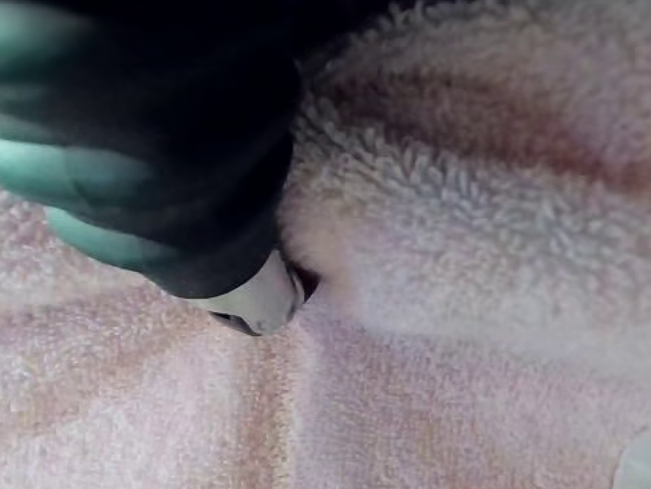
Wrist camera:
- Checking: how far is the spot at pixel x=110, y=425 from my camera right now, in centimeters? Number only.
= 11.7
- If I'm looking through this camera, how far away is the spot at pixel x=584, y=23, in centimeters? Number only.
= 7.5
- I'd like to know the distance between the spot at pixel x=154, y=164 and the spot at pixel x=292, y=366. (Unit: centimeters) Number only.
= 8.4
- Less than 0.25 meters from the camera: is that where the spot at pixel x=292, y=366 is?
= Yes.
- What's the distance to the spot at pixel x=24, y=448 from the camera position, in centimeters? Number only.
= 11.4
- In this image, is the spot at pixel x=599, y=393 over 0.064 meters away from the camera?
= Yes.
